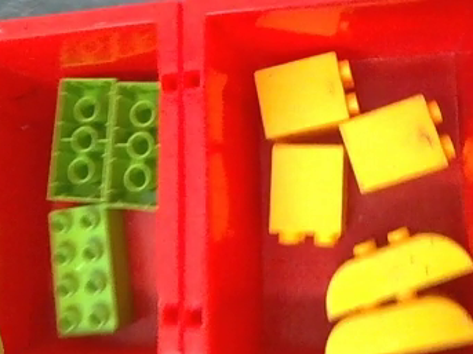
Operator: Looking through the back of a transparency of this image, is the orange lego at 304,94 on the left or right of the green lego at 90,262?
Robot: left
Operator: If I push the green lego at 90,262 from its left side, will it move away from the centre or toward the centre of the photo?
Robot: toward the centre
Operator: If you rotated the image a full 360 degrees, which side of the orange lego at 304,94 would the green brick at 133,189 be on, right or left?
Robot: left
